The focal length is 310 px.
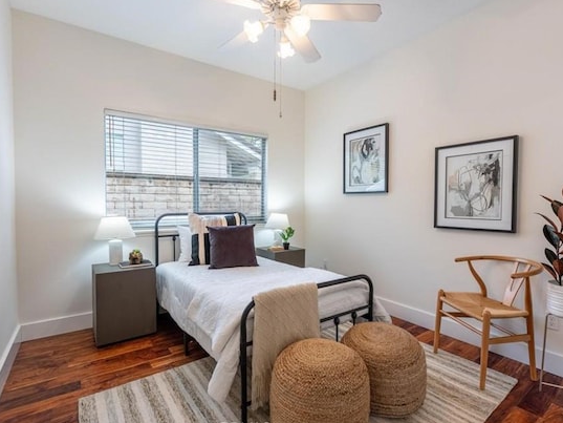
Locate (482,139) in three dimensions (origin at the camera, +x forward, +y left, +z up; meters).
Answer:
(2.49, -1.71, 0.61)

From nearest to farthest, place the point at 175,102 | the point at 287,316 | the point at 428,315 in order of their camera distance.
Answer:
the point at 287,316 < the point at 428,315 < the point at 175,102

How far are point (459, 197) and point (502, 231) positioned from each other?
446mm

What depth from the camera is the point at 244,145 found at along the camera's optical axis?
409 cm

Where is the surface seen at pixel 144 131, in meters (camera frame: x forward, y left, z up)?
(3.40, 1.47, 0.86)

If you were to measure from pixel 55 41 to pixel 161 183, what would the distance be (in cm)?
153

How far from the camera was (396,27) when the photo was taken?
279 centimetres

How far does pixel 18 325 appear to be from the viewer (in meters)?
2.78

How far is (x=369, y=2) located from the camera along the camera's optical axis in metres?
2.45

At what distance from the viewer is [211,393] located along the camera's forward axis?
165 cm

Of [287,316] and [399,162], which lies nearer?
[287,316]

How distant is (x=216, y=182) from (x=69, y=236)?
159 cm

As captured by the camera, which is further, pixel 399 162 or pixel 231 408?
pixel 399 162

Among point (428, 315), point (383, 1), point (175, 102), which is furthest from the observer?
point (175, 102)

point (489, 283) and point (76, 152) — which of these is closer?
point (489, 283)

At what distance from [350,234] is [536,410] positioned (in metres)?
2.32

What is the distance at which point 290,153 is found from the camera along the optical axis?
4.40 meters

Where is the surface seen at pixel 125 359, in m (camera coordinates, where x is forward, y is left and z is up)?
(2.50, 1.23, -1.17)

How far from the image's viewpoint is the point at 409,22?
270cm

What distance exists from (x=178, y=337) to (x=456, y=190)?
114 inches

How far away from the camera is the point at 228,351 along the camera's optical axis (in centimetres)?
172

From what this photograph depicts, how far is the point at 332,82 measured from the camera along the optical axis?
4.00m

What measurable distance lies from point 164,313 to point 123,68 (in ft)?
8.38
